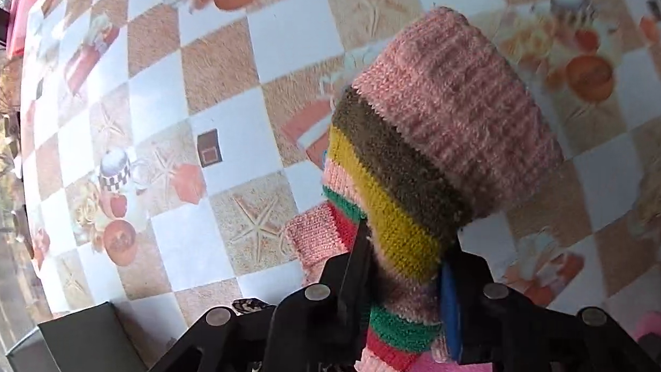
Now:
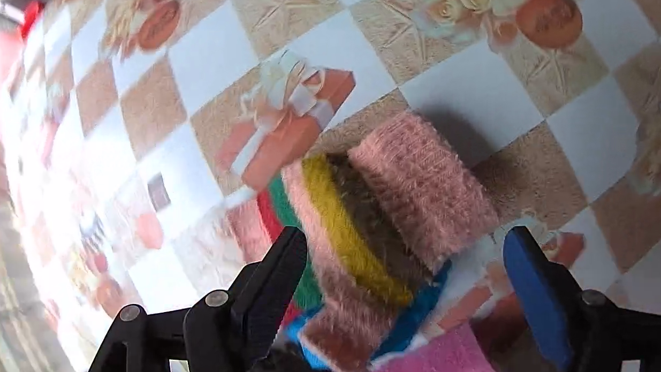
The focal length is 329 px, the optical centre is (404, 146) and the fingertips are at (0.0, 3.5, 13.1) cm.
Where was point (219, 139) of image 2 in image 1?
[290, 112]
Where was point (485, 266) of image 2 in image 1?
[505, 267]
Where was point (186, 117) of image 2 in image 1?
[257, 83]
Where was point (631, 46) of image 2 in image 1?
[648, 112]
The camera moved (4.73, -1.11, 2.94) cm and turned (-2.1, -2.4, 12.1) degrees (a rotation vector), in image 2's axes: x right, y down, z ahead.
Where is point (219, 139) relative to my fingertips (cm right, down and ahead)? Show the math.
Same point in image 1: (290, 112)
Lens distortion: too large to triangulate
Depth by eye: about 19.3 cm
Right of the camera: about -12.2 cm
Down from the camera: about -0.5 cm
From the fingertips = (right, down, depth) - fingertips = (-12.2, -0.5, 19.3) - (0.0, 3.5, 13.1) = (-12.2, -4.0, 6.2) cm
Would closing now pinch that exact spot? no
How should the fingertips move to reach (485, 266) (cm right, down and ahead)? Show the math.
Same point in image 1: (505, 267)
Lens distortion: too large to triangulate
Depth by eye: about 18.3 cm
Right of the camera: about 4.8 cm
Down from the camera: about 7.1 cm
From the fingertips = (right, down, depth) - fingertips = (4.8, 7.1, 18.3) - (0.0, 3.5, 13.1) = (4.8, 3.6, 5.2) cm
Would closing now pinch that exact spot? no
